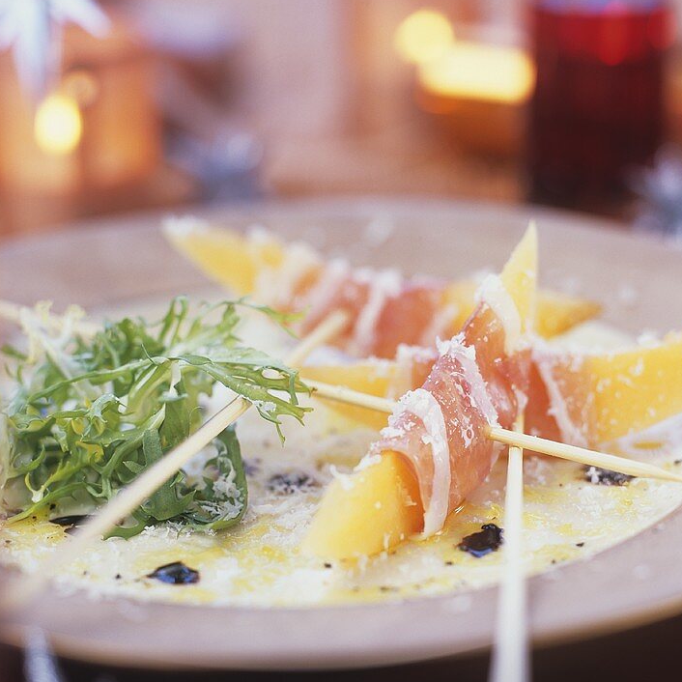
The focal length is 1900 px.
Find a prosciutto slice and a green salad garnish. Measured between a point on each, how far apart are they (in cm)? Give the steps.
Prosciutto slice: at (461, 406), depth: about 47.2 cm
Green salad garnish: at (127, 412), depth: about 49.0 cm
Difference across the image: about 8.5 cm
Depth difference = 49.0 - 47.2 = 1.8 cm
Total distance = sqrt(difference across the image^2 + depth difference^2) = sqrt(8.5^2 + 1.8^2) = 8.7 cm
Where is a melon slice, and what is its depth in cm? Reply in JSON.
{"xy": [269, 255], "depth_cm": 59.5}
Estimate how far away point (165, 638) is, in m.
0.39
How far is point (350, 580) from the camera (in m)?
0.44
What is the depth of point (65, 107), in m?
0.77
